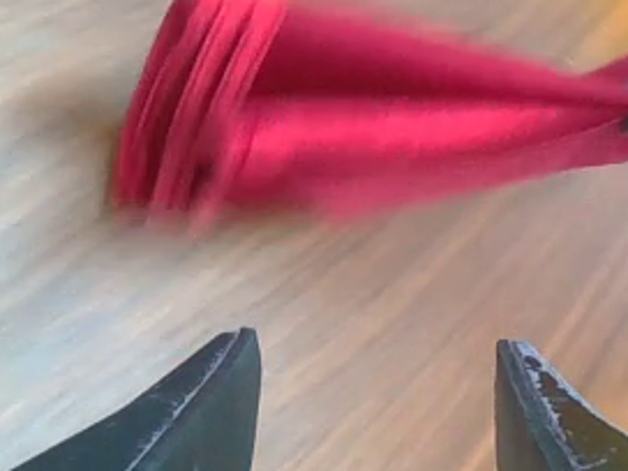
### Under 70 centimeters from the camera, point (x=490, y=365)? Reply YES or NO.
YES

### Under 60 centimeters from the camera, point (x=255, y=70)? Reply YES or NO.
YES

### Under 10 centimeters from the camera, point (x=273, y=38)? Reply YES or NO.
NO

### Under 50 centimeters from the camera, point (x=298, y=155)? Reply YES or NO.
YES

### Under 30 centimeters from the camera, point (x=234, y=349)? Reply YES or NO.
YES

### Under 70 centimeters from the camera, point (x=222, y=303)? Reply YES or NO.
YES

